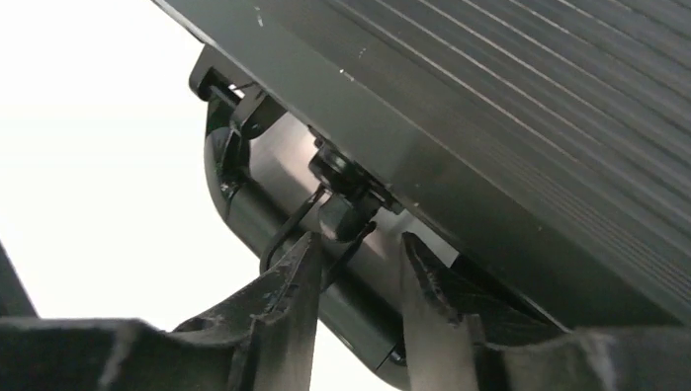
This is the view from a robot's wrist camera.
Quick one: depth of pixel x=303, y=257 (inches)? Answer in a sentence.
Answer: In camera coordinates, pixel x=303, y=257 has a depth of 5 inches.
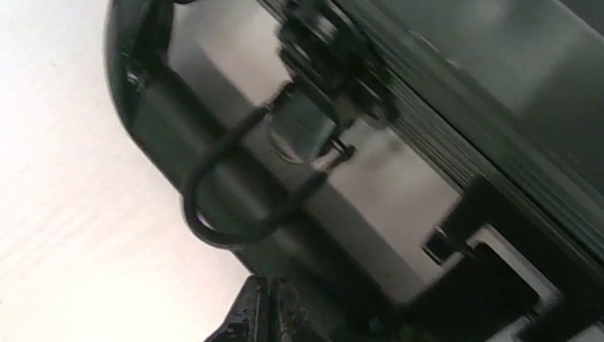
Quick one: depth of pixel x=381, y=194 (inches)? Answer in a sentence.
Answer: In camera coordinates, pixel x=381, y=194 has a depth of 7 inches.
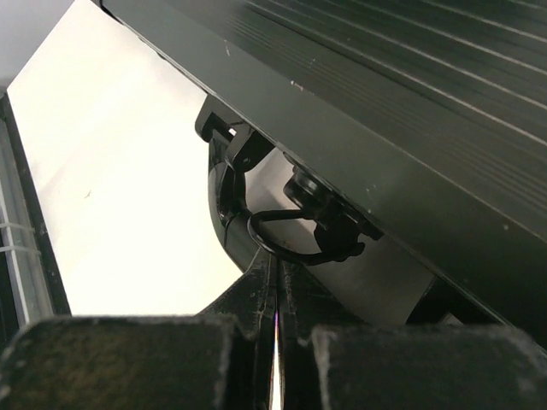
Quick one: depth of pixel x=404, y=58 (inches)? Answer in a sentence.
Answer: In camera coordinates, pixel x=404, y=58 has a depth of 3 inches.
